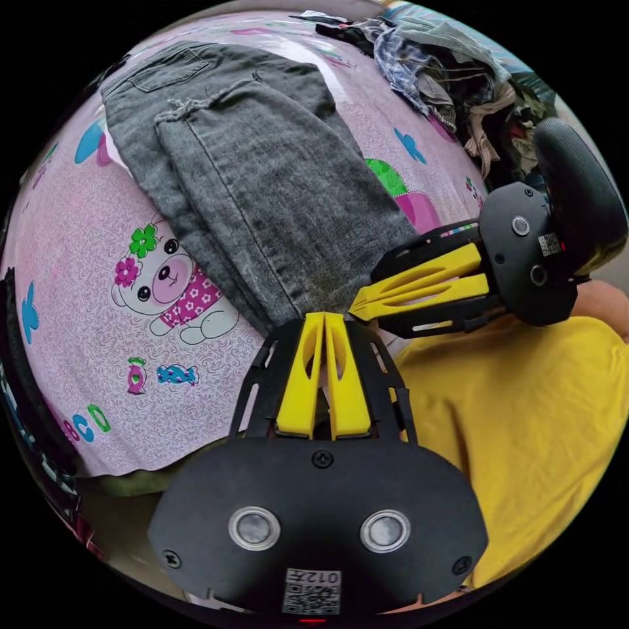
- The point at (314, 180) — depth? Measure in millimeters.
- Around 141 mm.
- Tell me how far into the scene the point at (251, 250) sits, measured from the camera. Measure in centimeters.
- That's 13.9 cm.
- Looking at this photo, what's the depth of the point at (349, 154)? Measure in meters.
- Roughly 0.141 m from the viewpoint.
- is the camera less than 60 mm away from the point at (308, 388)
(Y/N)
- N
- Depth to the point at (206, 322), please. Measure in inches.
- The point at (206, 322) sits about 6.1 in away.
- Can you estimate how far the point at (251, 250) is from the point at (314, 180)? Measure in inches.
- That's roughly 3.4 in.
